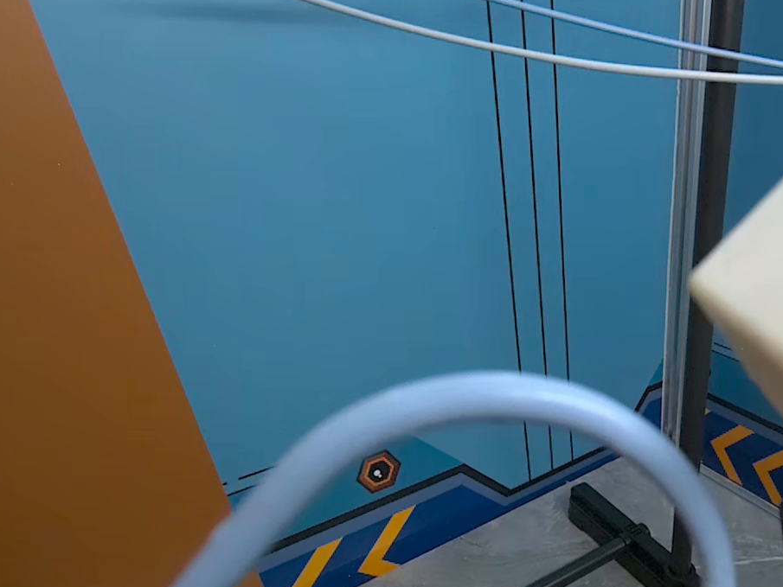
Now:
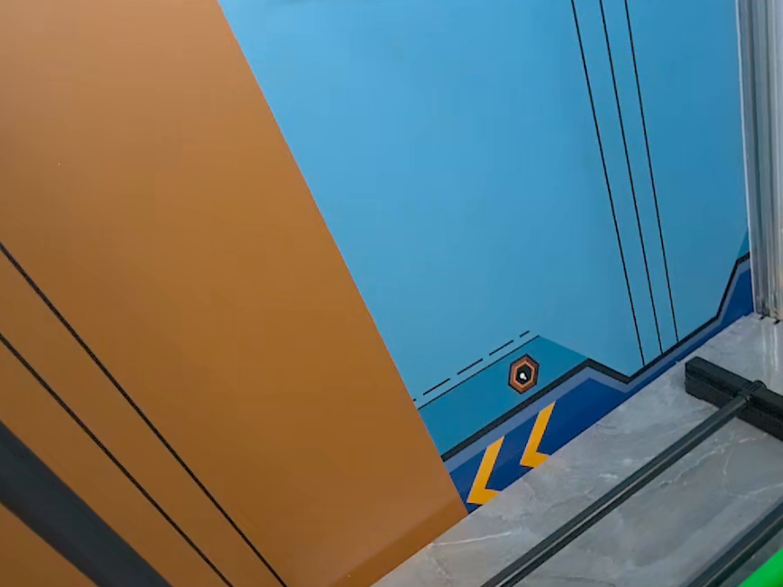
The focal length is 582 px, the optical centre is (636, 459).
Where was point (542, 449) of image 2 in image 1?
[390, 557]
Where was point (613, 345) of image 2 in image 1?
[496, 453]
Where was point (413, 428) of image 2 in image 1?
[217, 518]
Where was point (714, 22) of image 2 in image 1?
[650, 157]
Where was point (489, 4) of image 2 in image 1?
[397, 81]
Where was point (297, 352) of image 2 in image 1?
[60, 409]
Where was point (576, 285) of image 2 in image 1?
hidden
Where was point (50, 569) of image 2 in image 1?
out of view
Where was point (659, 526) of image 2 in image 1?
out of view
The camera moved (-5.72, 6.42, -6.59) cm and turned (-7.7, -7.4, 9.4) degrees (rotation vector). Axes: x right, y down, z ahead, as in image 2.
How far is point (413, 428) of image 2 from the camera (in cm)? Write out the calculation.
Same point in image 1: (217, 518)
Lens distortion: small
Corrected for the turn = (217, 518) rotated by (7.7, 7.4, -9.4) degrees = (333, 494)
Parallax in x = 333 − 413 = -80 px
Pixels from centre = 333 − 636 = -303 px
Depth = (focal length × move right − pixels from centre × move ahead) ÷ parallax = (582 × (-5.72) − (-303) × (-6.59)) ÷ (-80) = (-3329.04 − 1996.77) ÷ (-80) = -5325.81 ÷ (-80) = 66.6 cm
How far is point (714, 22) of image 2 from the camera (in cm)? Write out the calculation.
Same point in image 1: (650, 157)
Lens distortion: small, but non-square pixels can throw off triangulation
Depth by eye ≈ 73.8 cm
